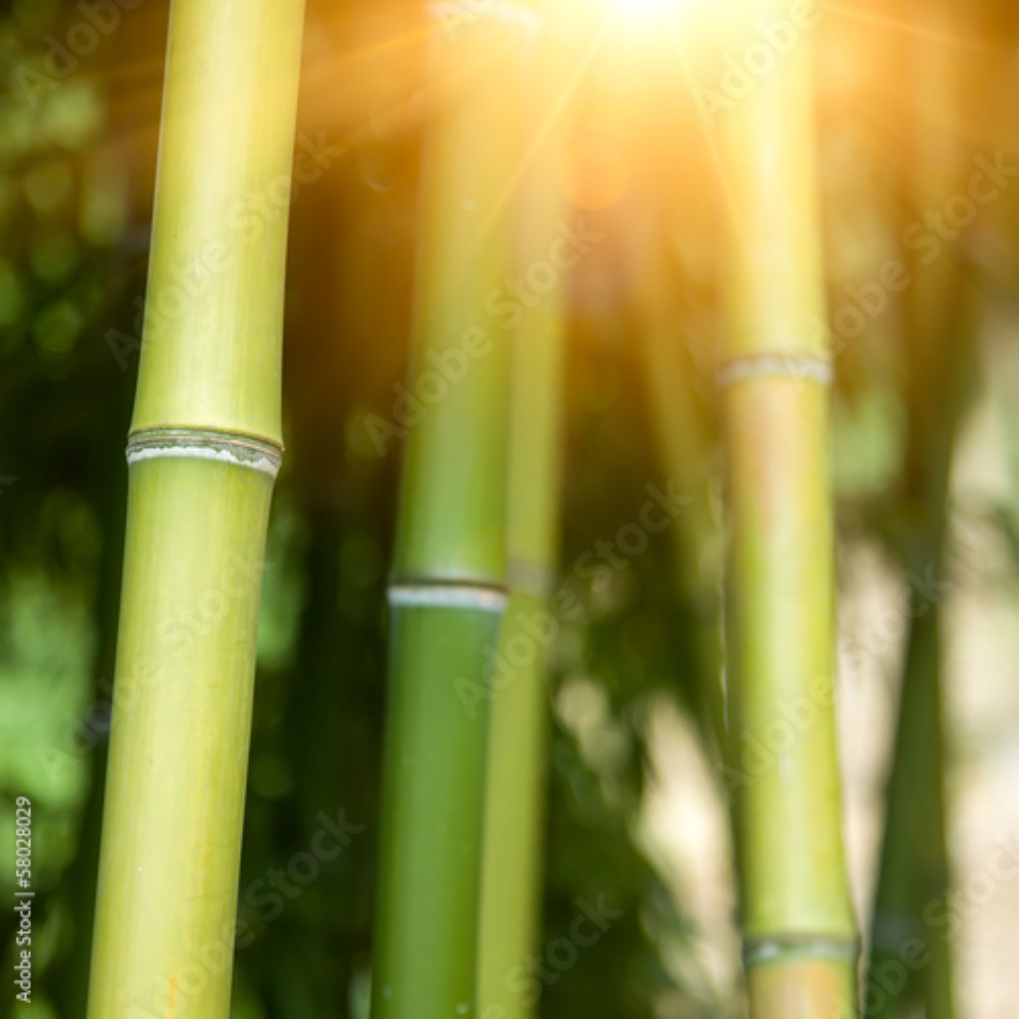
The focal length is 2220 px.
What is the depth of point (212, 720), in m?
1.356
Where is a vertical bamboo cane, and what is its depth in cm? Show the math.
Location: (528, 600)
Edges: (504, 1015), (553, 54)
Apparent size = sqrt((553 - 504)^2 + (1015 - 54)^2) = 962 px
Real size: about 75.0 cm
Distance from the camera = focal length * real size / apparent size = 2220 * 75.0 / 962 = 173.1 cm
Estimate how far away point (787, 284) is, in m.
1.578
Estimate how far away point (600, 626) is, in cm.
230.9
